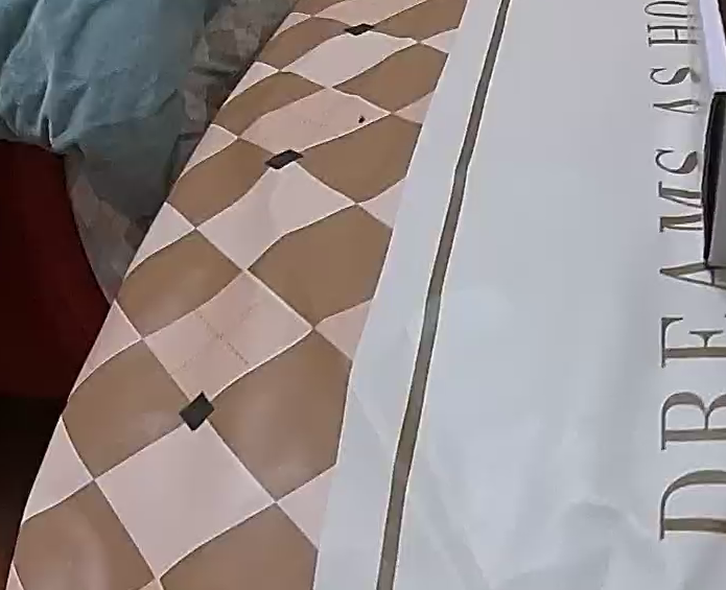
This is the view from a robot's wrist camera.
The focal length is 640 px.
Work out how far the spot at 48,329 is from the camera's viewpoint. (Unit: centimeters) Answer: 52.5 centimeters.
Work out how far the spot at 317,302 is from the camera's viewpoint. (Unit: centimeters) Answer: 22.9 centimeters.
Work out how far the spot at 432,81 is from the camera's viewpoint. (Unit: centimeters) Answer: 29.2 centimeters.
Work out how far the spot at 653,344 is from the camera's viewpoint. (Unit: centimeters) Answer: 17.4 centimeters.
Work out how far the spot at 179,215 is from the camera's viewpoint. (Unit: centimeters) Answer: 29.8 centimeters.
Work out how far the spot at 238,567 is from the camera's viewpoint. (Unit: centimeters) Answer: 18.0 centimeters.
